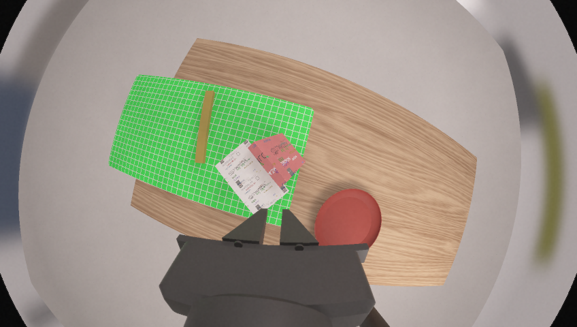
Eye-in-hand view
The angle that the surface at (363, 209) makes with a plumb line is 90 degrees.
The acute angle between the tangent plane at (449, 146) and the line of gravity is 90 degrees.
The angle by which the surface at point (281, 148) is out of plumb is 29 degrees.
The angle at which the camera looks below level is 84 degrees.
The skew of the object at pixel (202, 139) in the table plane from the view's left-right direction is 86 degrees.
